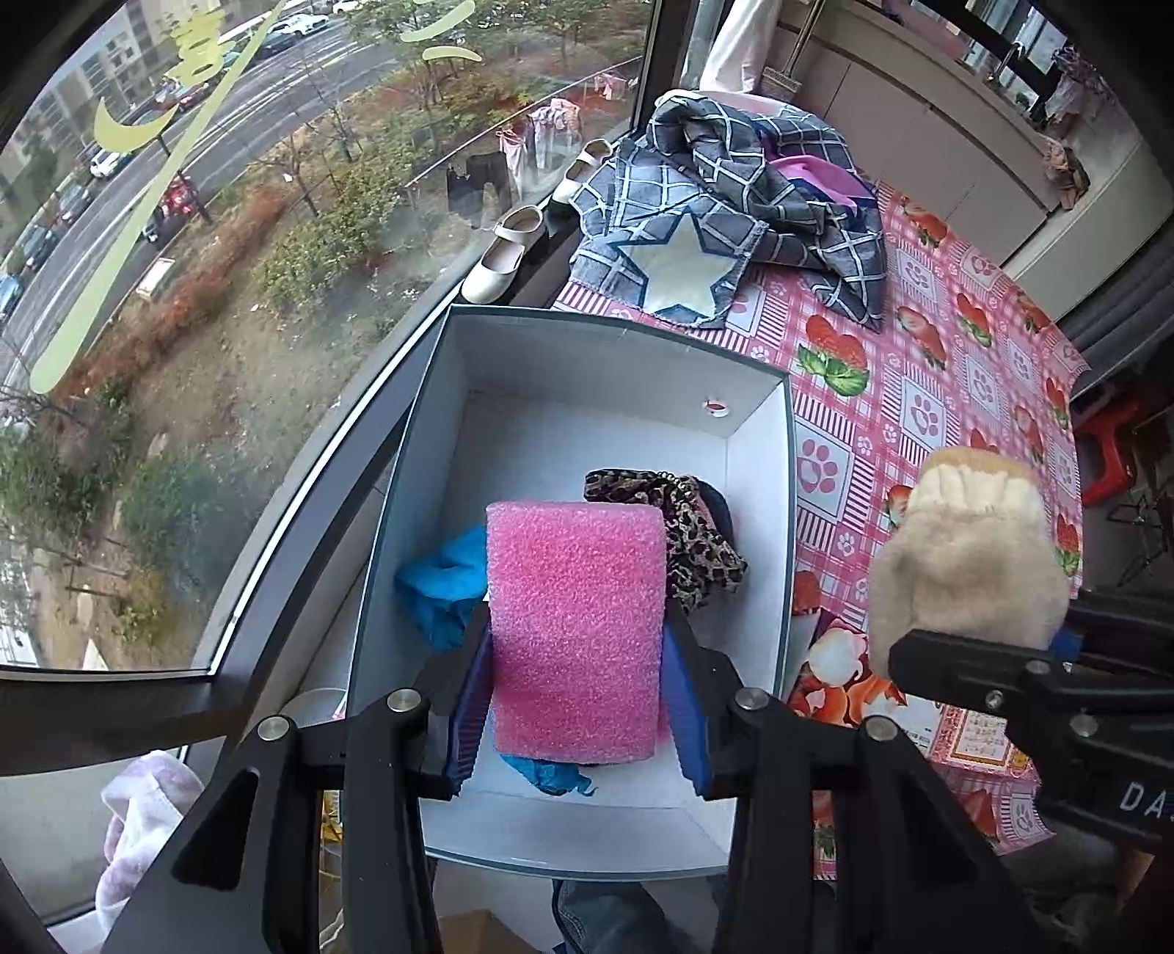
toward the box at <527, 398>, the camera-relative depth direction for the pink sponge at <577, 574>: farther
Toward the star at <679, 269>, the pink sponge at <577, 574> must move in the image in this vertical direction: up.
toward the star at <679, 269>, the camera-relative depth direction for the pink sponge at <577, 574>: farther
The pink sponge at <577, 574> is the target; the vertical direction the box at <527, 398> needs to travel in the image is down.
